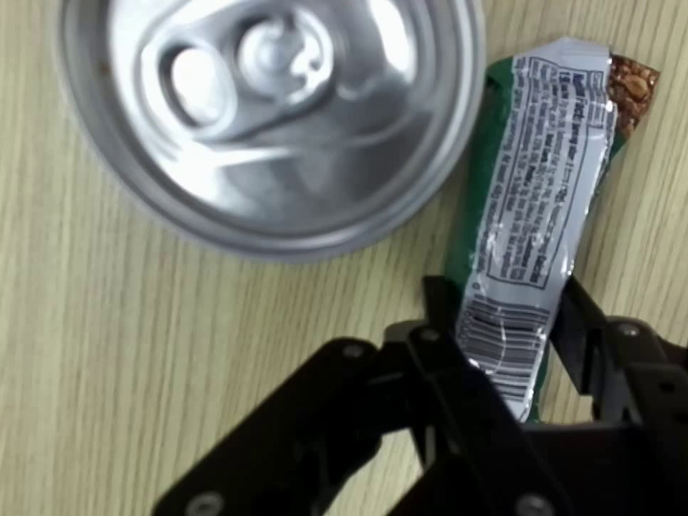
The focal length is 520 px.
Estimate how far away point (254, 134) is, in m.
0.070
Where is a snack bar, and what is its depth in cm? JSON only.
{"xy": [543, 171], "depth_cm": 14.2}
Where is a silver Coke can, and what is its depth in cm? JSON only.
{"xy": [262, 164], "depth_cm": 7.1}
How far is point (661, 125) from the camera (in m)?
0.174
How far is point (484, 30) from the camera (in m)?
0.165
